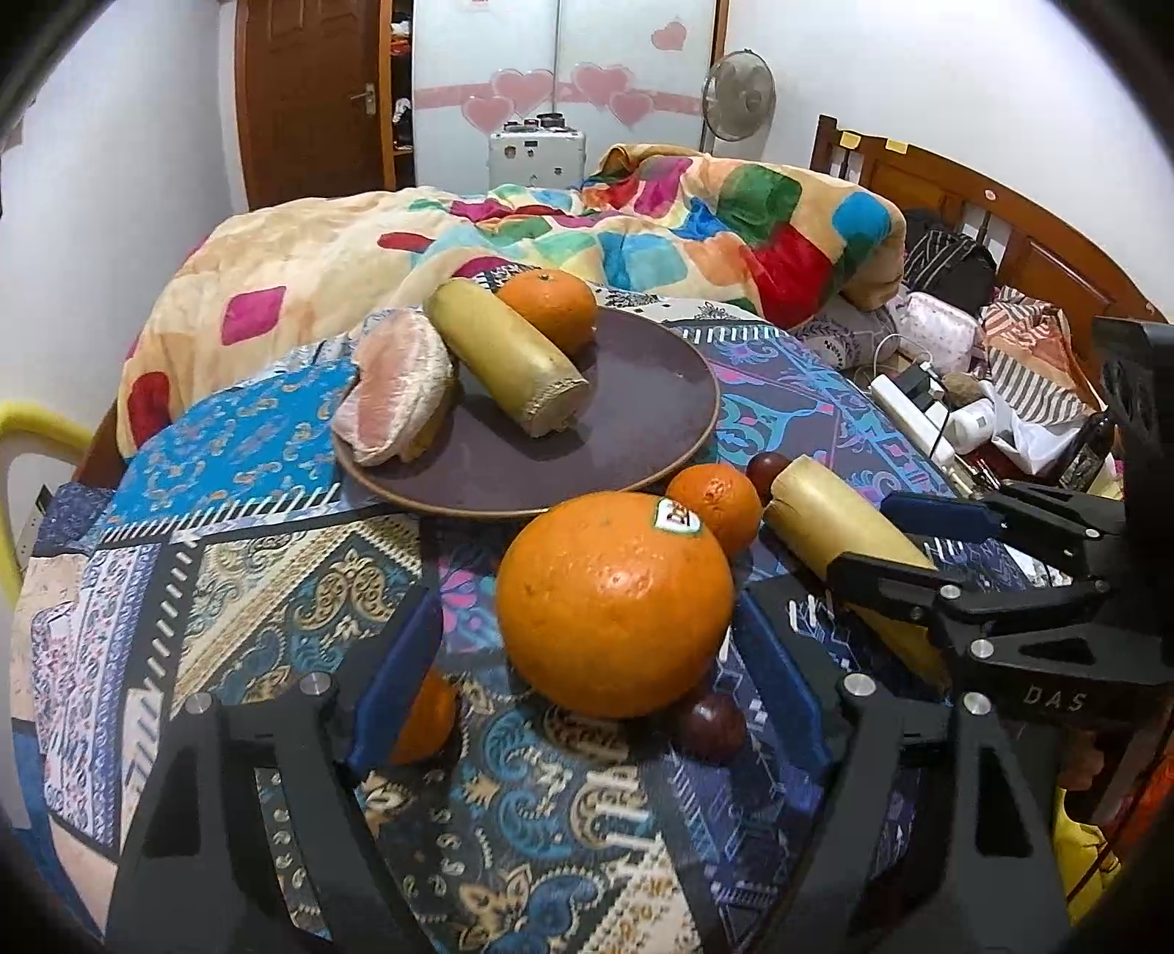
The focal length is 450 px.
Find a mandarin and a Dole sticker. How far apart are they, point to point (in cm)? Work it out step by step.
Mandarin: at (716, 507), depth ≈ 14.7 cm
Dole sticker: at (676, 517), depth ≈ 11.4 cm
Difference in the image plane ≈ 2.0 cm
Depth difference = 14.7 - 11.4 = 3.3 cm
Straight-line distance = √(difference in the image plane² + depth difference²) = √(2.0² + 3.3²) = 3.9 cm
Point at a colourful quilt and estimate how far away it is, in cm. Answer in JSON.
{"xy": [661, 228], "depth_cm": 62.7}
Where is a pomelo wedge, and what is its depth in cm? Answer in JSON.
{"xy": [397, 397], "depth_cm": 17.7}
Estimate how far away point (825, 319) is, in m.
0.606
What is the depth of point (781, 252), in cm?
56.4
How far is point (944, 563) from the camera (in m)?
0.163
